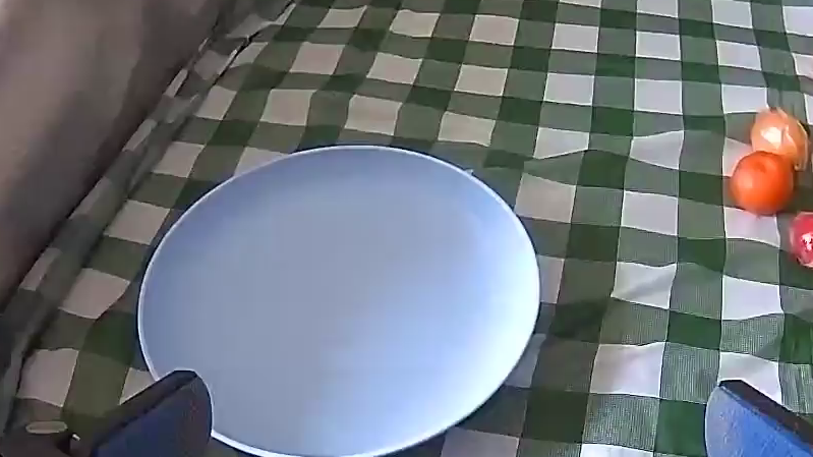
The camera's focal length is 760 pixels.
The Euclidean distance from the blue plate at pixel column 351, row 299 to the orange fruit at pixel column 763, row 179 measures 24.1 cm.
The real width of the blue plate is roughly 19.6 cm.
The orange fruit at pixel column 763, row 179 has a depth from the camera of 41.6 cm.
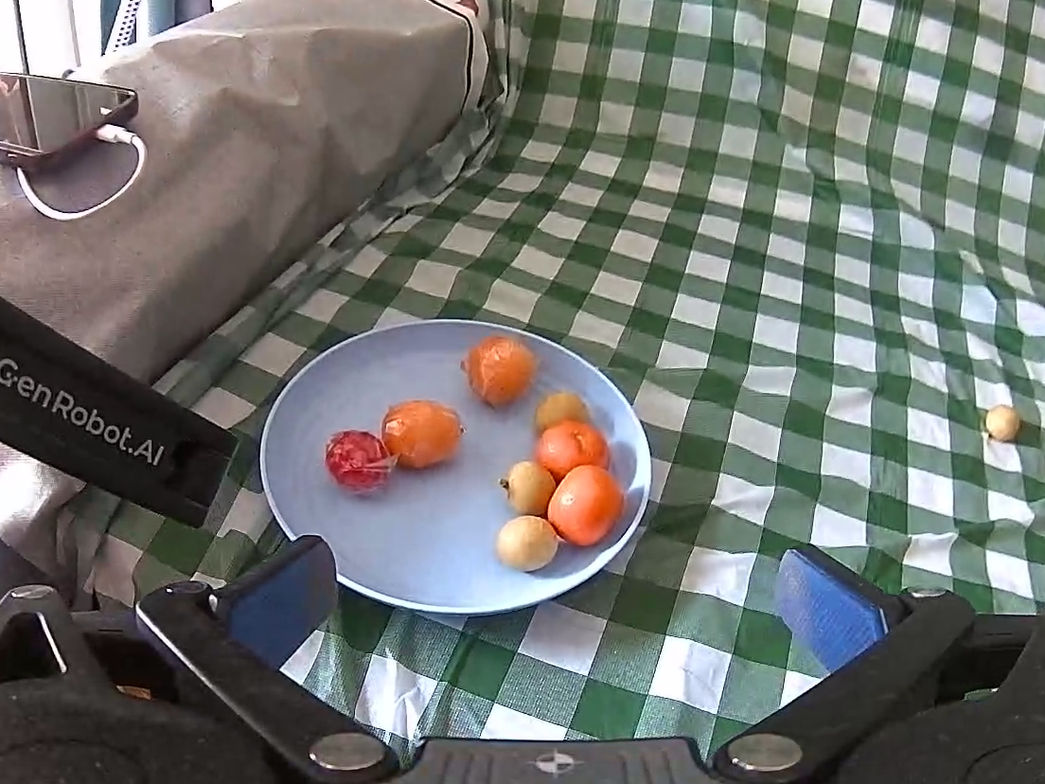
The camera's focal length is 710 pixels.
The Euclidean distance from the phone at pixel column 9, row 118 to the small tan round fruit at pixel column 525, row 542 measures 36.3 cm.
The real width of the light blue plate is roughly 19.5 cm.
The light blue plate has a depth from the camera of 32.9 cm.
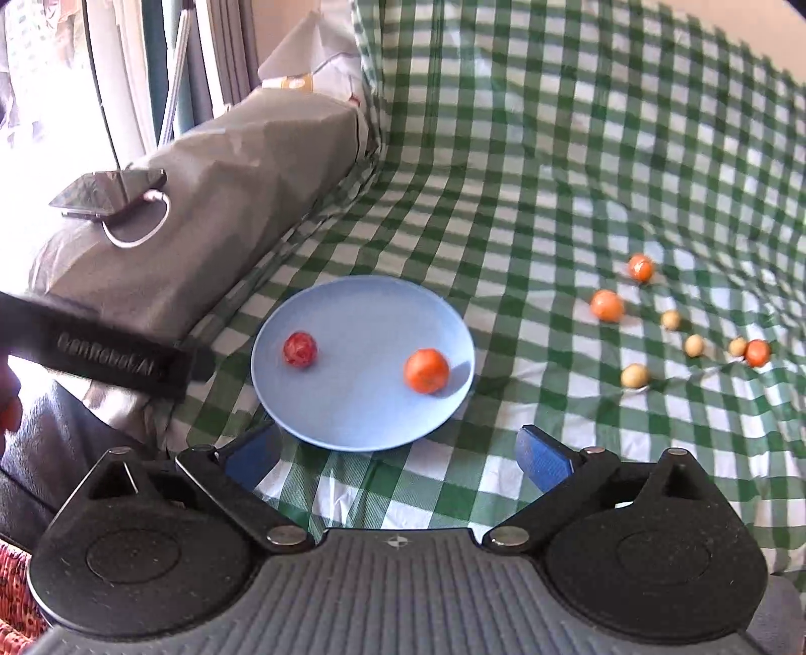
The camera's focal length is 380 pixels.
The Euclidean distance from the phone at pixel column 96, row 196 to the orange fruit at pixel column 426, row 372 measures 36.5 cm.
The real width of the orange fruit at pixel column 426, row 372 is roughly 3.8 cm.
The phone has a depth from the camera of 26.0 cm.
